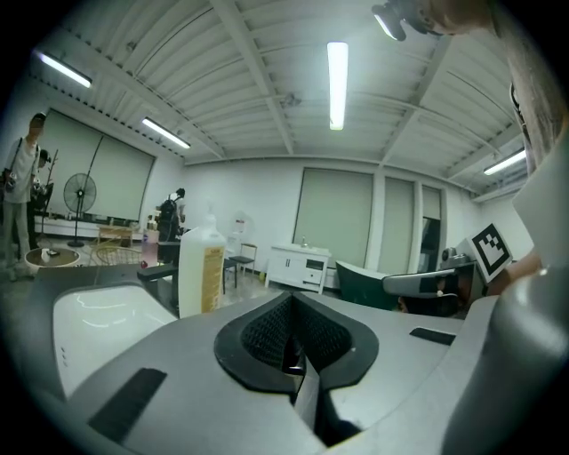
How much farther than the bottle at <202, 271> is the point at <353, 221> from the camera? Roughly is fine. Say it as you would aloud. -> eight feet
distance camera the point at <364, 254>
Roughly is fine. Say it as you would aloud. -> eight feet
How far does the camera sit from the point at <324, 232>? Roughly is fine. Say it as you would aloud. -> nine feet
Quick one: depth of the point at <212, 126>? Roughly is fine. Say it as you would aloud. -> seven feet
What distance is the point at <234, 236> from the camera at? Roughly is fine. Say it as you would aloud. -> nine feet
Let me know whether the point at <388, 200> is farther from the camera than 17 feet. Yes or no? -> no
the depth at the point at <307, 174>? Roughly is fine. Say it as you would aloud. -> ten feet
